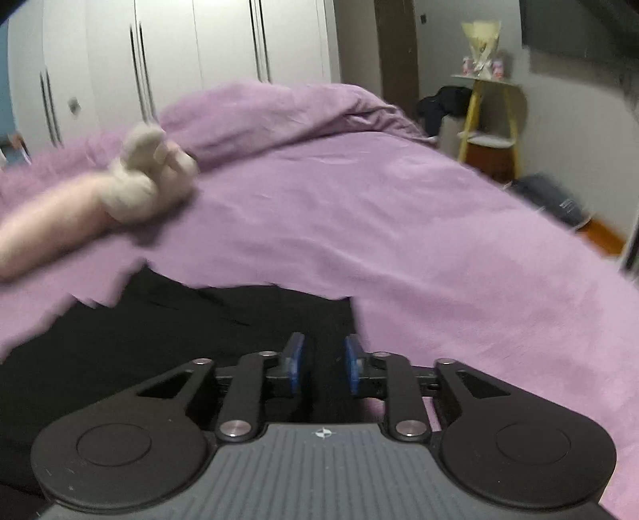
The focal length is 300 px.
- distance camera point (x=372, y=326)
Use centimetres.
- 20.7 centimeters
- Which is closer: point (x=233, y=389), point (x=262, y=131)?
- point (x=233, y=389)
- Who's closer to the camera, point (x=320, y=358) or point (x=405, y=406)?
- point (x=405, y=406)
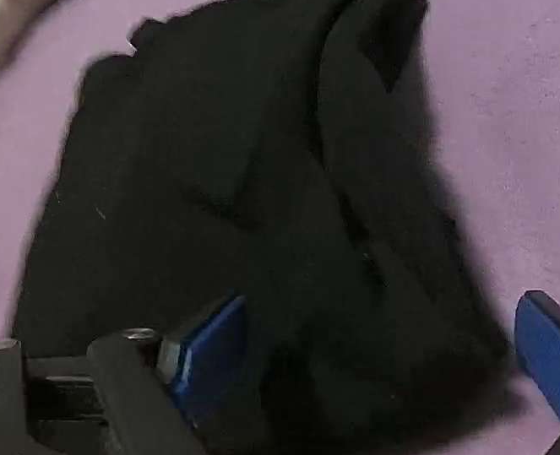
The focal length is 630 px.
- distance camera point (x=290, y=292)
Use centimetres.
- 15.4 centimeters
- Which is closer: point (x=423, y=432), point (x=558, y=381)?
- point (x=558, y=381)
- Who's closer to the camera, point (x=527, y=2) or point (x=293, y=421)?
- point (x=293, y=421)
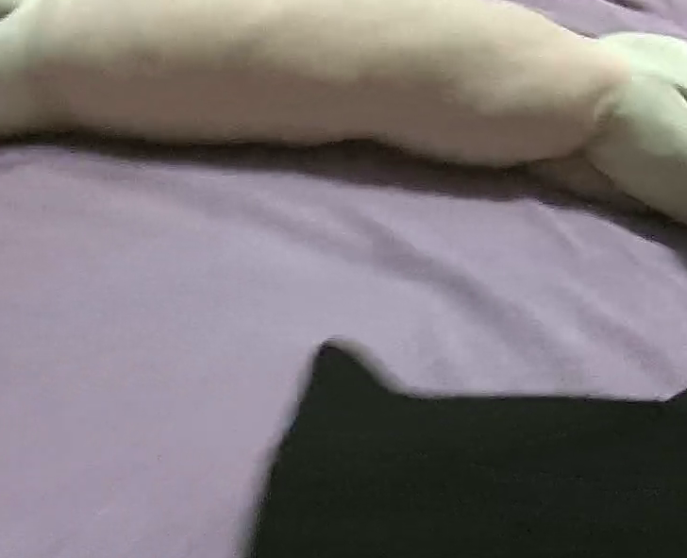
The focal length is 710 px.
- distance camera point (x=449, y=17)
Use centimetres.
- 40.8 centimeters
- Which is closer: point (x=521, y=450), point (x=484, y=290)?
- point (x=521, y=450)
- Who's closer to the camera, point (x=7, y=254) or point (x=431, y=384)?
- point (x=431, y=384)
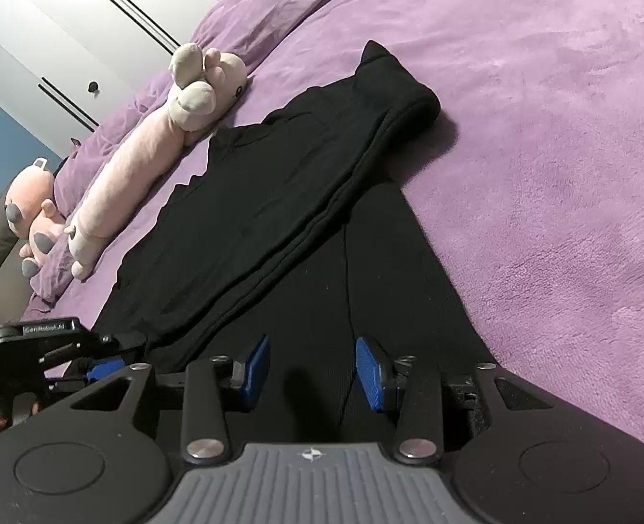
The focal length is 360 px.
- distance camera point (x=508, y=44)
Use centimetres.
- 19.8 centimeters
- Which is closer: point (x=280, y=254), point (x=294, y=478)?
- point (x=294, y=478)
- Who's closer to the camera, point (x=180, y=5) or point (x=337, y=252)?
- point (x=337, y=252)
